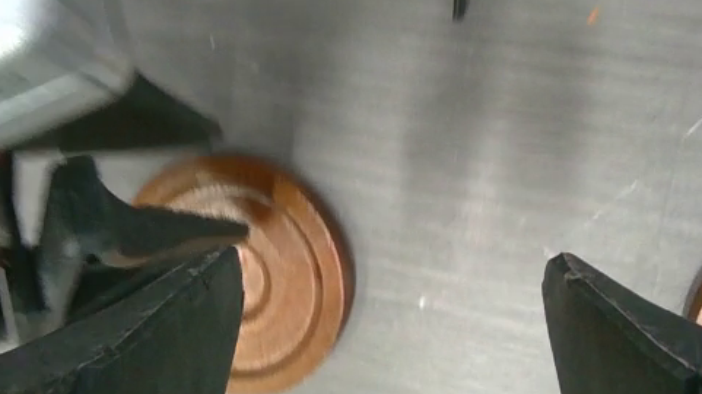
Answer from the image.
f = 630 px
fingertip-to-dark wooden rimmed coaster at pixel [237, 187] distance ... 5 inches
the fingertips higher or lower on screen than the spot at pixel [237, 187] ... lower
